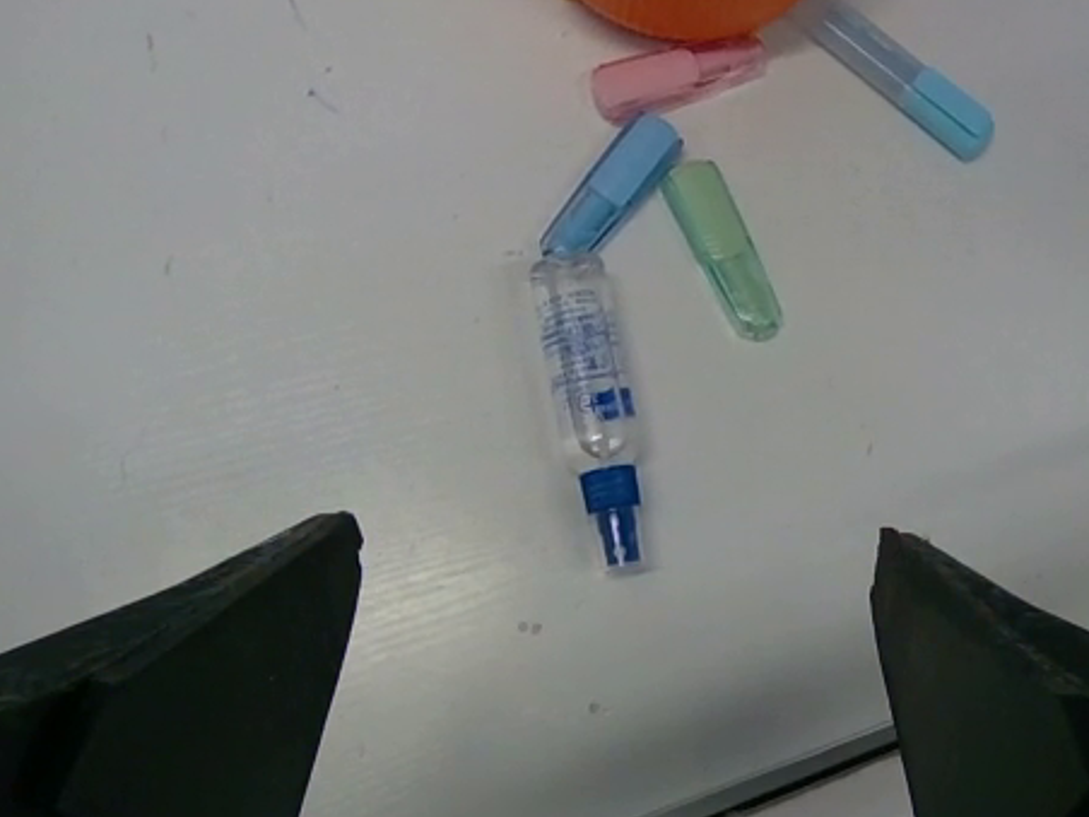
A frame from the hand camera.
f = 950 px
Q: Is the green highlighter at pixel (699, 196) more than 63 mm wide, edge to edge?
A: no
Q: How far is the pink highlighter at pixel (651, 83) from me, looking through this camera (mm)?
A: I'd say 428 mm.
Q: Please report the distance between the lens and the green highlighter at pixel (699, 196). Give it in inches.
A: The depth is 16.4 in.
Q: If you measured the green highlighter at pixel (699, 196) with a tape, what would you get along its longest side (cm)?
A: It comes to about 8.7 cm.
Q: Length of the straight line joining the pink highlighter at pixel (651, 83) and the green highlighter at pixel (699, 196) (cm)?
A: The distance is about 5.9 cm.
